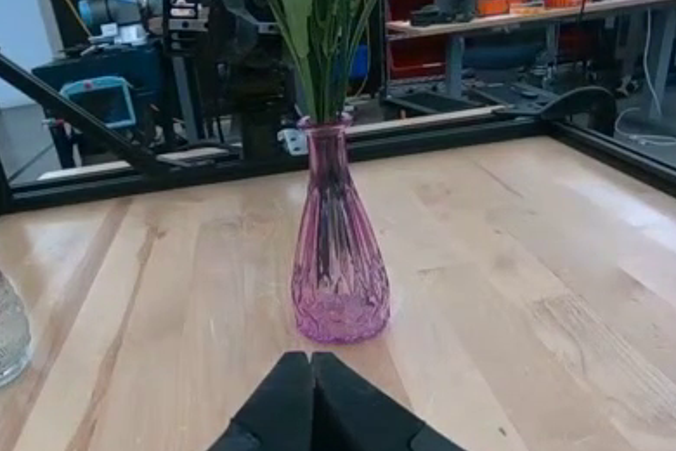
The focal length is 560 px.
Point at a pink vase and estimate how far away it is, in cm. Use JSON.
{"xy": [338, 276], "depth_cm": 36.9}
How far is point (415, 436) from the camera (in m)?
0.071
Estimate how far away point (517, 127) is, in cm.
72.6
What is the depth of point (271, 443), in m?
0.068
